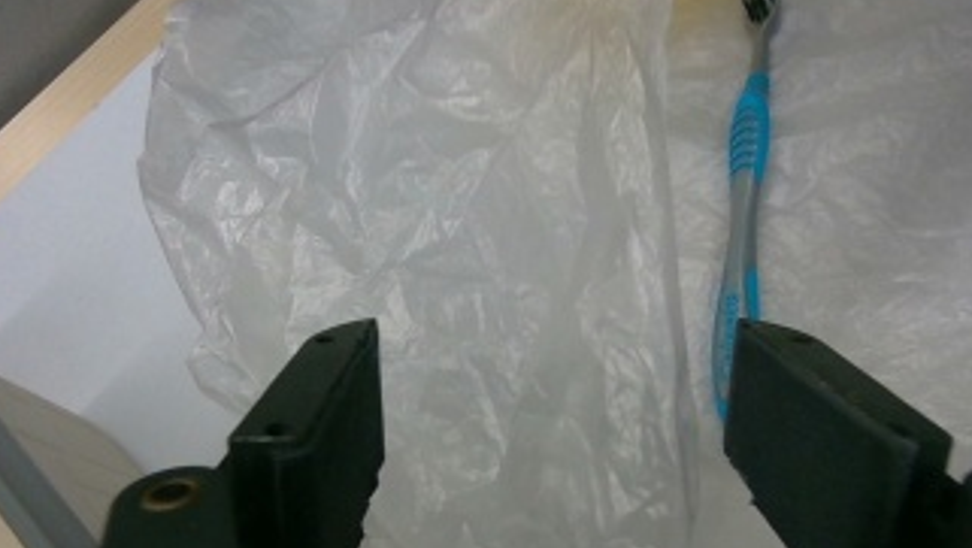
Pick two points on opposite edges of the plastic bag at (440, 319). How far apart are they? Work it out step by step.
Actual size ≈ 17.5 cm
Opposite edges: (201, 319), (679, 319)
Size in the image = 679 - 201 = 478 px
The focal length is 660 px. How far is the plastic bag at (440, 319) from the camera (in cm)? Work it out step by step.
Distance from the camera = focal length × actual size / size in the image = 660 × 17.5 / 478 = 24.2 cm
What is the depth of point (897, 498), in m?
0.07
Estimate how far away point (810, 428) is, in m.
0.08
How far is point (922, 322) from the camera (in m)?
0.19
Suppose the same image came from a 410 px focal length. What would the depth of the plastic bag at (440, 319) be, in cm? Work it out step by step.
Distance from the camera = focal length × actual size / size in the image = 410 × 17.5 / 478 = 15.0 cm
